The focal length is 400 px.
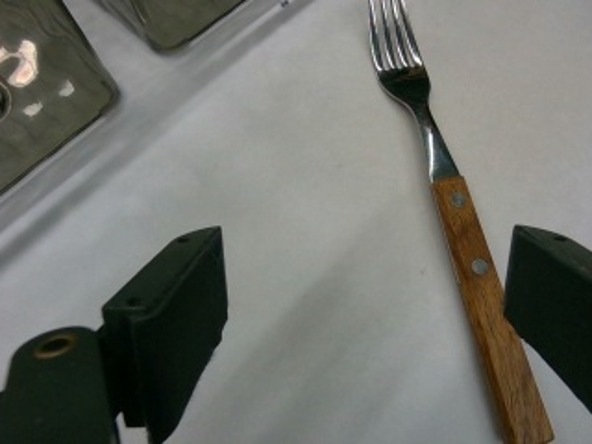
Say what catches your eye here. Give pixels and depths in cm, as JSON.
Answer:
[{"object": "fork", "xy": [459, 232], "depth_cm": 14.7}]

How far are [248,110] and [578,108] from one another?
155mm

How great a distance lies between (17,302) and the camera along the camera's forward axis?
0.157 meters

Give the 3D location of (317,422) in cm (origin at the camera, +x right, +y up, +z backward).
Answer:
(0.8, -6.9, -13.7)

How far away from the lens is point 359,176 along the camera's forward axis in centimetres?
17.0

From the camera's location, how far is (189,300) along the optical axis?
78mm

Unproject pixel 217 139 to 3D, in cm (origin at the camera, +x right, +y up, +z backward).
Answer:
(-3.4, 3.6, -17.9)

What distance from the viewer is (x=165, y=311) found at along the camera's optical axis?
0.069m

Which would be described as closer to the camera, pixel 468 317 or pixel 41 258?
pixel 468 317

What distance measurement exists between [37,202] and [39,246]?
0.019 metres

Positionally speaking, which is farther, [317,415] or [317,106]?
[317,106]

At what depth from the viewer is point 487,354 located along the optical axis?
0.435ft

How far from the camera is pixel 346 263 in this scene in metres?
0.157

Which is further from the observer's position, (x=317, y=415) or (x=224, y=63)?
(x=224, y=63)

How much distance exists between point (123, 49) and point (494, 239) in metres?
0.191

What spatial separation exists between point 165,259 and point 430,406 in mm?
107

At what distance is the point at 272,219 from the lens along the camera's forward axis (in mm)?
165

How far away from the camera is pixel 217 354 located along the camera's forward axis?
14.7cm
